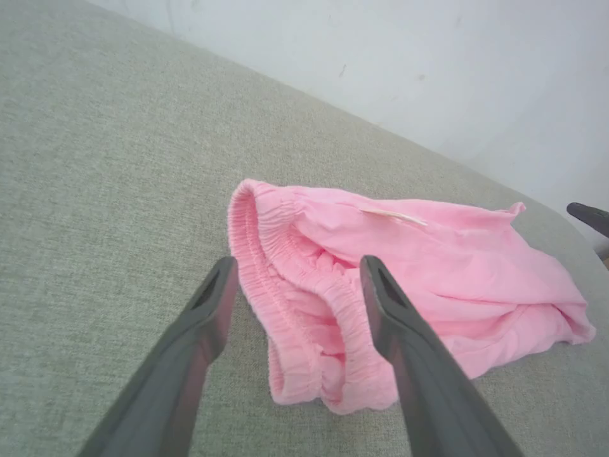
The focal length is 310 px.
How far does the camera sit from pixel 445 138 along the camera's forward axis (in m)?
0.599

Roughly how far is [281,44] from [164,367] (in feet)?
1.614

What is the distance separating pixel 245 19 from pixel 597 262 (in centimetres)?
63.9

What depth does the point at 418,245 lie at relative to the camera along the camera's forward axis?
19.3 centimetres

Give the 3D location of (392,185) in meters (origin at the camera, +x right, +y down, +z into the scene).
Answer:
(0.082, -0.041, 0.293)

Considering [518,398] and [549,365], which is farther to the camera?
[549,365]

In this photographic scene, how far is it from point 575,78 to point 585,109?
3.38 inches

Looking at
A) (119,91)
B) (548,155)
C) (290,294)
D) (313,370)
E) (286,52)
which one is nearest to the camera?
(313,370)

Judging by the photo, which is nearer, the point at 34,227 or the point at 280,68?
the point at 34,227

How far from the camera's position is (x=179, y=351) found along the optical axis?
6.9 centimetres

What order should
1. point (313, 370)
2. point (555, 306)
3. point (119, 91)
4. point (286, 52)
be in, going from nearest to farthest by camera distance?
point (313, 370) < point (119, 91) < point (555, 306) < point (286, 52)

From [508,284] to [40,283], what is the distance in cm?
28.0

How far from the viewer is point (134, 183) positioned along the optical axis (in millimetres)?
174

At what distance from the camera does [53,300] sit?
13.0 centimetres

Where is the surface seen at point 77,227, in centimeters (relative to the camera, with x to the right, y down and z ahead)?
(-10.8, 0.0, 14.9)

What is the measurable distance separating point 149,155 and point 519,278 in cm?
27.7

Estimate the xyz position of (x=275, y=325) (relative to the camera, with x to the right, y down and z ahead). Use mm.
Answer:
(-13, 44, 144)

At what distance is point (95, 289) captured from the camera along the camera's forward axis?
0.139 metres

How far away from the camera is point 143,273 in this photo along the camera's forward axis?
5.92 inches

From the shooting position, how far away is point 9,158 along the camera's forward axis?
15.3 cm

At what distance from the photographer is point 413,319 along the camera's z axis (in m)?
0.076

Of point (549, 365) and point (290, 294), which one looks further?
point (549, 365)

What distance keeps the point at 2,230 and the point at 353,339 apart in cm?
16.0
